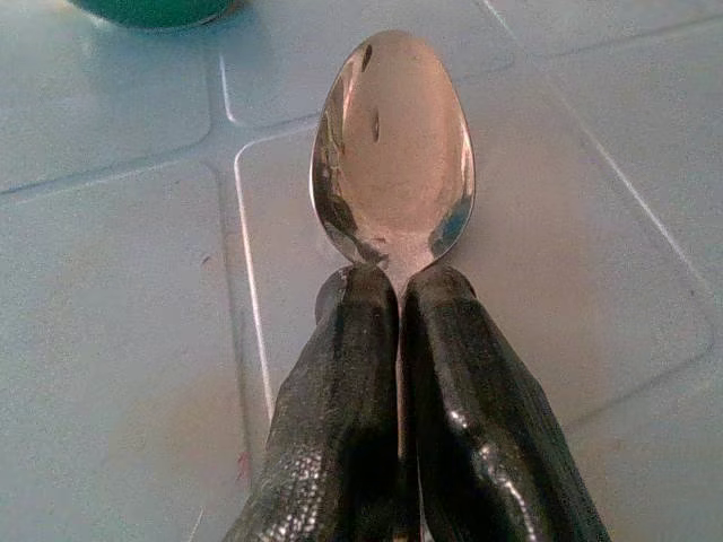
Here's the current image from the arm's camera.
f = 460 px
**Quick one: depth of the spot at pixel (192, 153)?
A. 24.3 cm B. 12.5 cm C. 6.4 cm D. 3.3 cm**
B.

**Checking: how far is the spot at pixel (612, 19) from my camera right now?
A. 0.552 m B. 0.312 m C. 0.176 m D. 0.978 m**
C.

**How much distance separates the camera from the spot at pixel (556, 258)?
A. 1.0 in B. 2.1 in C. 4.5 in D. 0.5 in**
C.

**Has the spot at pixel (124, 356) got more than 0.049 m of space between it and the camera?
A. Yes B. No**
A.

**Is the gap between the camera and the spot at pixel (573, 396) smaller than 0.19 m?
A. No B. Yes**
B.

